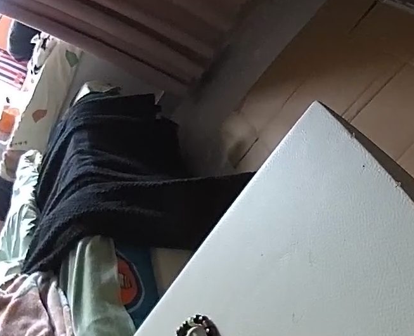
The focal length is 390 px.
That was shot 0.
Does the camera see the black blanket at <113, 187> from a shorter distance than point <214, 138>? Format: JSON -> {"estimate": true}
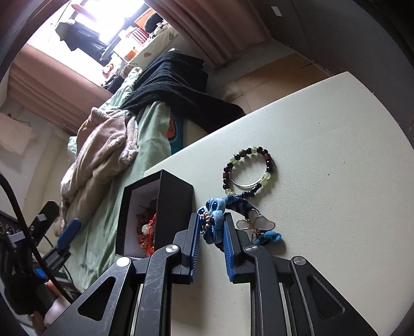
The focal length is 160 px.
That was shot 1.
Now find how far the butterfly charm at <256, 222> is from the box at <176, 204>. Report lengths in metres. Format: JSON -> {"estimate_m": 0.10}
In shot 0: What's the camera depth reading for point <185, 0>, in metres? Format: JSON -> {"estimate_m": 1.43}
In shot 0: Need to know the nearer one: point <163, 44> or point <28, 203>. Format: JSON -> {"estimate": "point <28, 203>"}
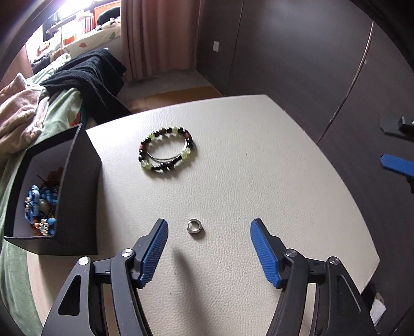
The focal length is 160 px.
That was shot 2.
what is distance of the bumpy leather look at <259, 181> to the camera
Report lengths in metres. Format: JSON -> {"estimate_m": 0.16}
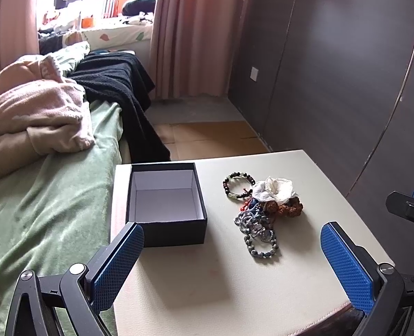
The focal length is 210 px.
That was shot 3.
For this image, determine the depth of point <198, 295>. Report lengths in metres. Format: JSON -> {"estimate_m": 0.23}
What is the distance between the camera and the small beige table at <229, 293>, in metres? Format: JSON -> {"estimate_m": 0.23}
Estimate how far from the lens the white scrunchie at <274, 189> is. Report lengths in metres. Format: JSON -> {"estimate_m": 0.34}
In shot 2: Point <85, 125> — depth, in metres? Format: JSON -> {"estimate_m": 0.44}
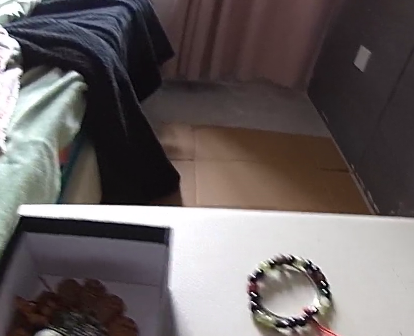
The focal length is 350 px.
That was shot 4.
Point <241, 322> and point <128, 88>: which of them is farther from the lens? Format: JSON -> {"estimate": "point <128, 88>"}
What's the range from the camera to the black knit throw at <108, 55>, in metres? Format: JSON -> {"estimate_m": 0.64}
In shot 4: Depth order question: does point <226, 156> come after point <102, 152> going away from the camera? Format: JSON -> {"estimate": true}
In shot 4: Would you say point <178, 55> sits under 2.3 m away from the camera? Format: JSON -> {"estimate": true}
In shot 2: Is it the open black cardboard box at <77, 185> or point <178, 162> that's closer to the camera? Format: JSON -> {"estimate": "open black cardboard box at <77, 185>"}
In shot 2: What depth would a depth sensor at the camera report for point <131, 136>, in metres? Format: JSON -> {"estimate_m": 0.18}
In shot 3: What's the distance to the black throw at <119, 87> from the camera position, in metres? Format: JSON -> {"estimate_m": 0.67}
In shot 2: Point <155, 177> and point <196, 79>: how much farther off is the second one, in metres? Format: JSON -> {"estimate_m": 1.07}
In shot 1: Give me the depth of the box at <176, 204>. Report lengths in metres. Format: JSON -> {"estimate_m": 0.19}
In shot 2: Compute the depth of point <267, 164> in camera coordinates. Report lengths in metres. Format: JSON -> {"estimate_m": 0.17}
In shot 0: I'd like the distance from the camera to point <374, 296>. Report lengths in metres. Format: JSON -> {"estimate_m": 0.18}
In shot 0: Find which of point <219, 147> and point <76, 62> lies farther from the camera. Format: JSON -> {"estimate": "point <76, 62>"}
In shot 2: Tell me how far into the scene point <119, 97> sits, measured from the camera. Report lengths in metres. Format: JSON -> {"estimate_m": 1.02}
